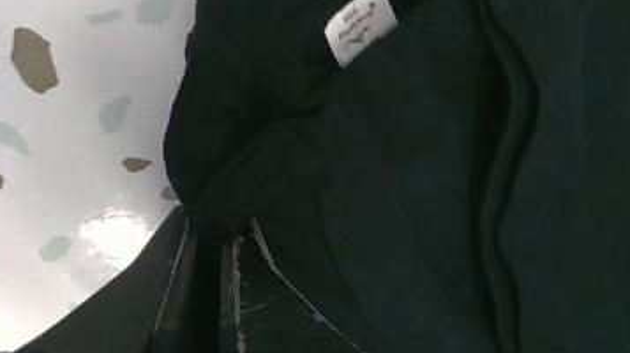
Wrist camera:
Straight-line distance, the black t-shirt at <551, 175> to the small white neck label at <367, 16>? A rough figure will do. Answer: around 9 centimeters
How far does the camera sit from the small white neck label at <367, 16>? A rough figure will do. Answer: around 22 centimeters
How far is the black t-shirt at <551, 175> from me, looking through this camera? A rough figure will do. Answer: around 25 centimeters
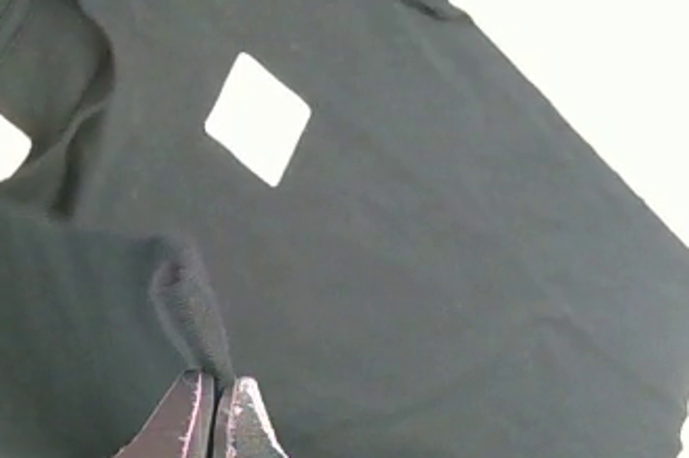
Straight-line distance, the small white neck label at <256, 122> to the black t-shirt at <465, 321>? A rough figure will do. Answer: around 19 centimeters
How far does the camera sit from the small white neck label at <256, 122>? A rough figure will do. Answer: around 41 centimeters
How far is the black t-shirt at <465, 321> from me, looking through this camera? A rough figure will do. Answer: around 50 centimeters
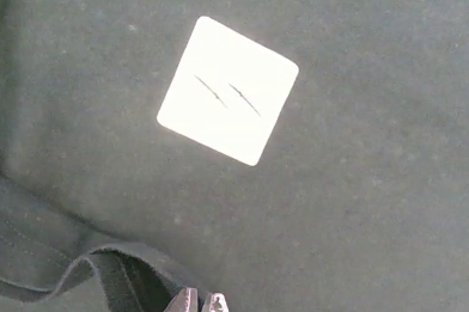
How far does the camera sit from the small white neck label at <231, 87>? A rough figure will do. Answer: around 21 centimeters
